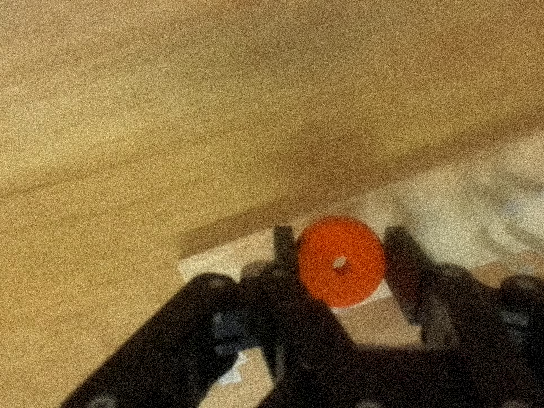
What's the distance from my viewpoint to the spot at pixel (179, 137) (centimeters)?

19.6cm.

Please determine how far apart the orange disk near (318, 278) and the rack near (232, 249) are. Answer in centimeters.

5.2cm.

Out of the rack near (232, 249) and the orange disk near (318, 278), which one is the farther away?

The rack.

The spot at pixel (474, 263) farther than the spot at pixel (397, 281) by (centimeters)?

5.1cm.

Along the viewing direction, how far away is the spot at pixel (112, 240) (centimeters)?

20.8cm.

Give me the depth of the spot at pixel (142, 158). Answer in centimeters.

19.8cm.

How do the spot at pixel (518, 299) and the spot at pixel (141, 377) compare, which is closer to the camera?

The spot at pixel (141, 377).

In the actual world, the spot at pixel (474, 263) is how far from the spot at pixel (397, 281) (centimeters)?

7.2cm.

